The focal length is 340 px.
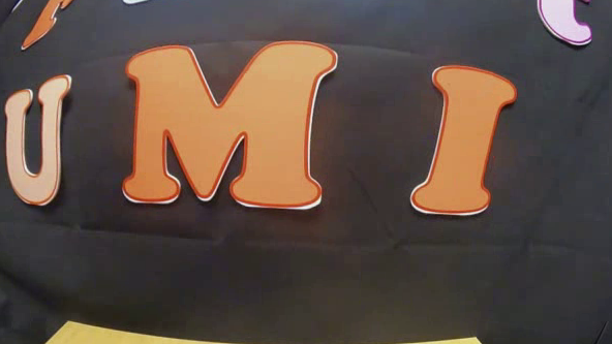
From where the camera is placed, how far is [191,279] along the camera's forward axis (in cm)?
57.9

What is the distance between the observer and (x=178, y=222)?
545mm

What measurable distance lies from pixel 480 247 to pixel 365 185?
0.892ft

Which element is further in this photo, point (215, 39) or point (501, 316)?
point (501, 316)

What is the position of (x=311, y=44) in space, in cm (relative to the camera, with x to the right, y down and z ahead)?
(-0.2, -22.1, 47.5)

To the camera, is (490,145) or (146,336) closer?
(490,145)

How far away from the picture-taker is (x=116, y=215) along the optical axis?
0.545 m

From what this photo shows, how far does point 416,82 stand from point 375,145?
132 mm

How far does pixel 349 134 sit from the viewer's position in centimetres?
50.8

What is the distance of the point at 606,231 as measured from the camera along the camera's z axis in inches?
19.96

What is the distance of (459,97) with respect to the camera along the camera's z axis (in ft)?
1.603

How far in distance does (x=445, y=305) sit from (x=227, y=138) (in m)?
0.557

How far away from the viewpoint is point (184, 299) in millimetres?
594

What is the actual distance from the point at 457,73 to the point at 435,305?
0.513 m

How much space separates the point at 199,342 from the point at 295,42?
0.699 meters

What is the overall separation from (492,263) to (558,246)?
16.9 centimetres

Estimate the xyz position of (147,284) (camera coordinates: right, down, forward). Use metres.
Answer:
(-0.335, 0.231, 0.586)

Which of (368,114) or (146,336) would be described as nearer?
(368,114)

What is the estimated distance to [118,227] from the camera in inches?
21.74

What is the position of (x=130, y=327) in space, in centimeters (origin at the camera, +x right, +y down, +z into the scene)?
(-43.6, 36.8, 61.9)

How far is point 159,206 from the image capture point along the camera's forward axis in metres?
0.538
